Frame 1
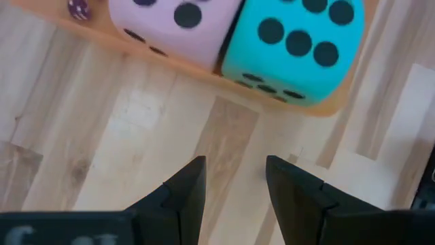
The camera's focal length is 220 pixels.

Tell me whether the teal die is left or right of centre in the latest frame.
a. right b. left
a
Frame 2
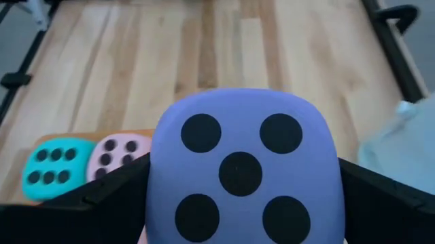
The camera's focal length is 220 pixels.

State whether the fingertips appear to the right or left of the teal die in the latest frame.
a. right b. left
a
